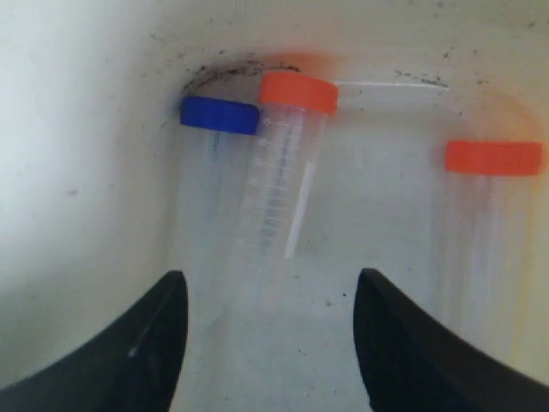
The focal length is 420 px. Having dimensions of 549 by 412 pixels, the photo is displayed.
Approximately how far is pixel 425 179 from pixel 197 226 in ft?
0.363

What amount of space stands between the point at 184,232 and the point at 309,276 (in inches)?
2.59

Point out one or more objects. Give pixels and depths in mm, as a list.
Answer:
- blue-capped tube (219, 114): 182 mm
- orange-capped tube (283, 172): 204 mm

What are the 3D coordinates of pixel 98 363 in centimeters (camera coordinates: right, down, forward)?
(-2.9, 3.0, 7.2)

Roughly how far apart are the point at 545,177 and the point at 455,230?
4.2 centimetres

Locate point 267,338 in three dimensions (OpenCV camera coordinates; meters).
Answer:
(-0.003, 0.076, 0.212)

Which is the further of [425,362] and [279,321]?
[279,321]

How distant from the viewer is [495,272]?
18.9 centimetres

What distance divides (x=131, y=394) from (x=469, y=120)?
172mm

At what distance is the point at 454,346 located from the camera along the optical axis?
0.082 meters

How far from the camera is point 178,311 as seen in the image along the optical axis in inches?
4.17

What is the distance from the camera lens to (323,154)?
20.0 centimetres

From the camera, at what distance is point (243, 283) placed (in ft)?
0.694

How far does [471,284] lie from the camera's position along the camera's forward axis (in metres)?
0.194

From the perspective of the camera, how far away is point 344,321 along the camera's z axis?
0.206 m

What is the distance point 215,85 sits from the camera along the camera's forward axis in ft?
0.636
